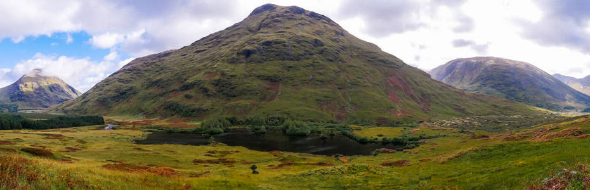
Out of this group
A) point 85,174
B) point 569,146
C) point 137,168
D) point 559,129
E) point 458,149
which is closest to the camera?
point 85,174

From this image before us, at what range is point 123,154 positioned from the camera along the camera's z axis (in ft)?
217

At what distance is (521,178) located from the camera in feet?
65.7

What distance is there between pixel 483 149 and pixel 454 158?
410 centimetres

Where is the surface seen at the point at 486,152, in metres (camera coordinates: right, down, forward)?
(27.61, 8.26, 37.44)

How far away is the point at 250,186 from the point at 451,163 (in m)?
29.8

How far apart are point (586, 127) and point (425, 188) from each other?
116 ft

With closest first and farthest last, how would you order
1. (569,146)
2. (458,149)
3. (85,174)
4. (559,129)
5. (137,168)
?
(85,174)
(569,146)
(137,168)
(559,129)
(458,149)

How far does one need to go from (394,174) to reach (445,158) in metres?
12.4

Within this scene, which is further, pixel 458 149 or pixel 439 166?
pixel 458 149

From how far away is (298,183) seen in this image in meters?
35.0

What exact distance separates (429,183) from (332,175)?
13.4 m

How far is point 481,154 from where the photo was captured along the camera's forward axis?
37375 mm

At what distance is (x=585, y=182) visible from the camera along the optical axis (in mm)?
13375

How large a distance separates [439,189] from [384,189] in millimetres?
5802

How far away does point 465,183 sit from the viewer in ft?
79.3

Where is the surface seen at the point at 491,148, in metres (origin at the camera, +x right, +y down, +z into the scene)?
(28.62, 7.82, 37.94)

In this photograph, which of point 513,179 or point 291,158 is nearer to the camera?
point 513,179

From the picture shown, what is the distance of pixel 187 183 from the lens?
83.0 feet

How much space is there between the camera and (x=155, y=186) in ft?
72.6

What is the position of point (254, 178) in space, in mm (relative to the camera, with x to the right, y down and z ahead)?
(-5970, 12172, 37969)

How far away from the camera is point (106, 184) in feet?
60.0

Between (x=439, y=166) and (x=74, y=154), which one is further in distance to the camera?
(x=74, y=154)
